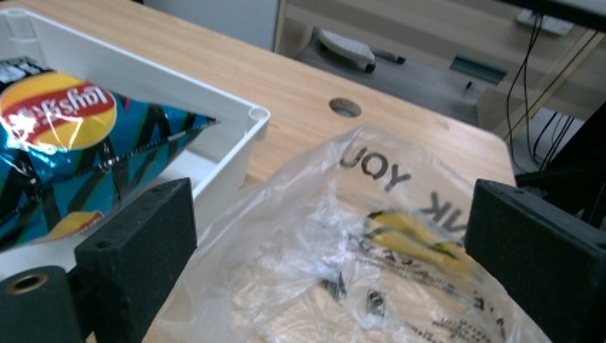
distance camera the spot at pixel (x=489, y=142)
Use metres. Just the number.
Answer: 0.47
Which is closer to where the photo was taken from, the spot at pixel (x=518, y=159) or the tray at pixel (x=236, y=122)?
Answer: tray at pixel (x=236, y=122)
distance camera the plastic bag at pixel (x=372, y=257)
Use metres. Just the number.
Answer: 0.28
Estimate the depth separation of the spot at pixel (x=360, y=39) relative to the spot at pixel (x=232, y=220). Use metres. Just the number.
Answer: 1.18
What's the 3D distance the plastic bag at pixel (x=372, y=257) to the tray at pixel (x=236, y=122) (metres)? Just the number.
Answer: 0.18
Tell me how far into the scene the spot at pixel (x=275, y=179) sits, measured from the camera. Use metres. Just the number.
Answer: 0.23
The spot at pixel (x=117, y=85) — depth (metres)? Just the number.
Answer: 0.32
